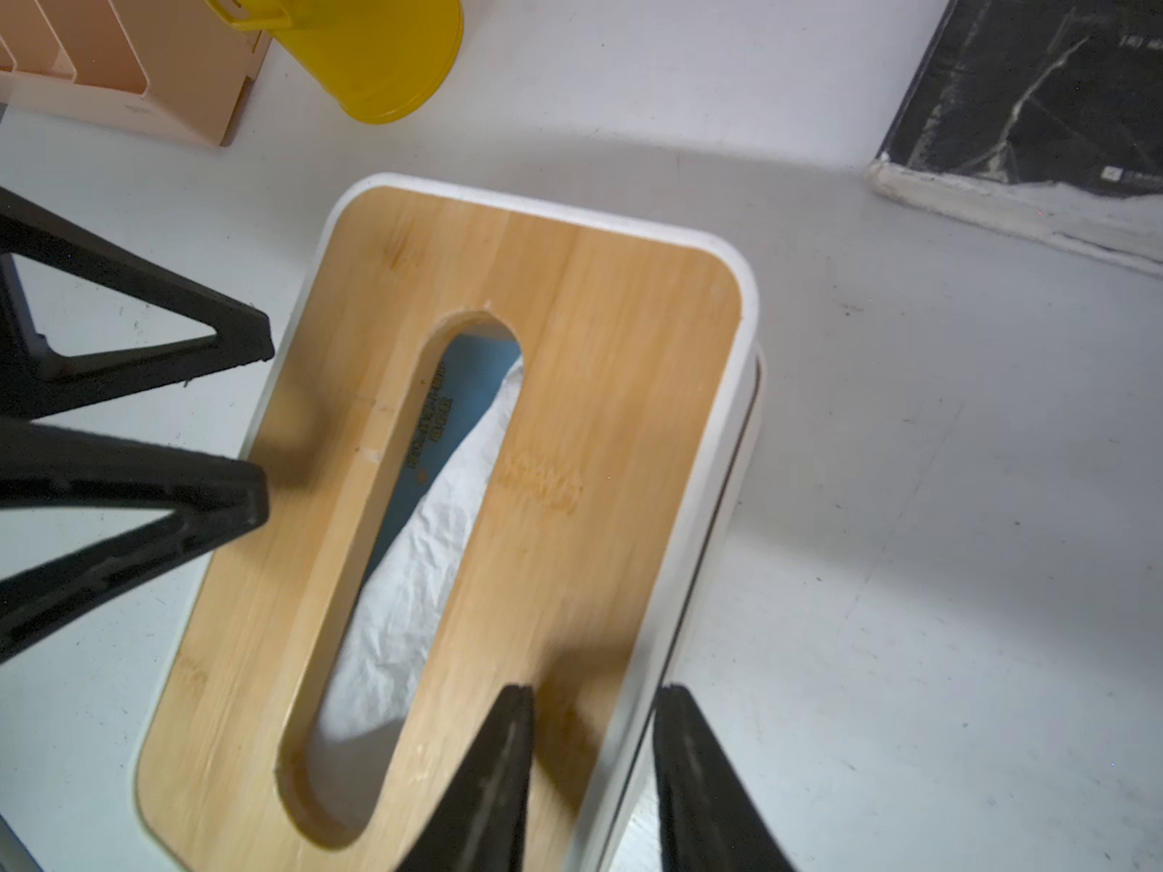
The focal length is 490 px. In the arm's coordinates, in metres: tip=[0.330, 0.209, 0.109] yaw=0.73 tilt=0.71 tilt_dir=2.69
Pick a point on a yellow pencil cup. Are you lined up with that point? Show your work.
Yellow pencil cup: at (379, 49)
Going straight down, the gripper lands at: (589, 712)
Gap right in the image ≈ -0.134 m
Gap up in the image ≈ 0.254 m
Image right, in the arm's axes = (cos(yaw), sin(yaw)) = (cos(0.73), sin(0.73)) = (0.745, 0.667)
Image up, in the arm's axes = (-sin(yaw), cos(yaw)) = (-0.667, 0.745)
Move = gap right × image right + gap up × image up = -0.134 × (0.745, 0.667) + 0.254 × (-0.667, 0.745) = (-0.269, 0.100) m
Goal = tip + move = (0.330, 0.209) + (-0.269, 0.100) = (0.061, 0.309) m
Length of the move = √((-0.269)² + 0.100²) = 0.287 m
Lined up (within 0.02 m)? 0.287 ≥ 0.02, so no
